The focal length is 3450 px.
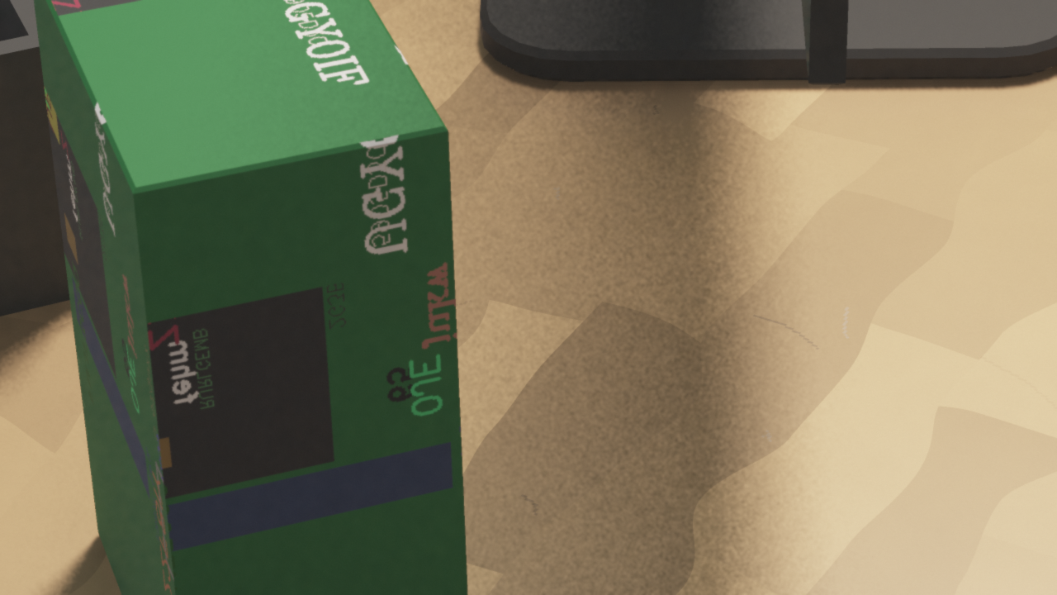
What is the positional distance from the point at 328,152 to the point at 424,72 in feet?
1.038

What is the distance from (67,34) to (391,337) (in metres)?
0.089

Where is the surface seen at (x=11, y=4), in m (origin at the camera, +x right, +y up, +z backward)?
(-0.128, 0.072, -0.852)

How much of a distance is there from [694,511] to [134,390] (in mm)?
163

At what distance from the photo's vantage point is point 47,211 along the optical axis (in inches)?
33.85

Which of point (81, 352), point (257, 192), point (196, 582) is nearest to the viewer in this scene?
point (257, 192)

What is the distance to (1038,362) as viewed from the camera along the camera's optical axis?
0.846 m

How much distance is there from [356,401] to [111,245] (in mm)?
57

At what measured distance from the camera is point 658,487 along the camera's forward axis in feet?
2.653

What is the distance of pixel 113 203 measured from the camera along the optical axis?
66.6 cm

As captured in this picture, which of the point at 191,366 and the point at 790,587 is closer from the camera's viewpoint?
the point at 191,366

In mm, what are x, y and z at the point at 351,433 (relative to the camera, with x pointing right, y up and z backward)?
(-35, -27, -687)

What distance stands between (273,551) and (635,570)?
0.379ft

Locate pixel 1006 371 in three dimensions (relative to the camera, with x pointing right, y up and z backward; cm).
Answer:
(11.7, -1.8, -84.3)

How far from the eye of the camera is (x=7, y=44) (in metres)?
0.835

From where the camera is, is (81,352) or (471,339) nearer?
(81,352)

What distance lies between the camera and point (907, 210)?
0.901 metres

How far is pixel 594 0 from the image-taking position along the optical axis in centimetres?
97.4

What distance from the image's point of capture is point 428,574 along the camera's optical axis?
0.715 metres

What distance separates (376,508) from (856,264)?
0.221m

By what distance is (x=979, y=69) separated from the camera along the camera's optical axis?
950 millimetres

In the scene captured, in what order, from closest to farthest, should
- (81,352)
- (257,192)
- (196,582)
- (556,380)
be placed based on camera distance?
1. (257,192)
2. (196,582)
3. (81,352)
4. (556,380)
